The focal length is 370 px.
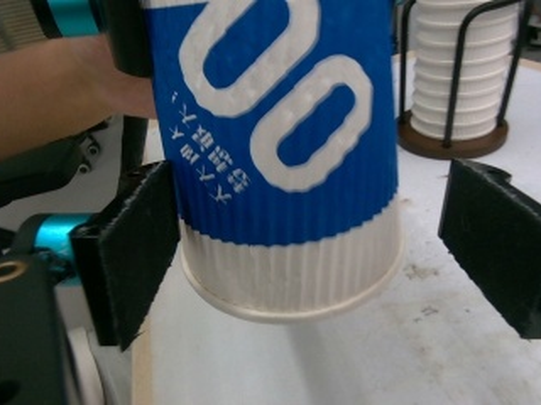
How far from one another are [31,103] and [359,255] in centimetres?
27.1

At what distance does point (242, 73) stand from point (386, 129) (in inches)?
1.46

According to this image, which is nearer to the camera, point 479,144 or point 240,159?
point 240,159

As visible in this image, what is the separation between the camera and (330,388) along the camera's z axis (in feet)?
0.611

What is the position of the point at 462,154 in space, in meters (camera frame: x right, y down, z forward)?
(0.174, -0.044, 0.328)

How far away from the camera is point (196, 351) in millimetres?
218

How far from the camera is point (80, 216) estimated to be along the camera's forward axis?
0.277ft

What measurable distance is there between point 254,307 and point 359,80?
6.4 cm

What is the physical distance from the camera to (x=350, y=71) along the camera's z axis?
0.079 m

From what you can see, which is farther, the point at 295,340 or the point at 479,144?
the point at 479,144

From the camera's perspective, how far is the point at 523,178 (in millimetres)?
295

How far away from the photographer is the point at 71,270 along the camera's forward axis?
0.077 meters

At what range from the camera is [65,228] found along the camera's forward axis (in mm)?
82

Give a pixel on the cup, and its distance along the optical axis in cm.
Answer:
[286,152], 8.4 cm

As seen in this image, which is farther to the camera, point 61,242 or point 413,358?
point 413,358

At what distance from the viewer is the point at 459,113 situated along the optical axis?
0.323 metres

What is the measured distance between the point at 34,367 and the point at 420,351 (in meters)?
0.192

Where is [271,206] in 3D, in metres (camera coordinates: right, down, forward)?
(0.000, 0.001, 0.089)
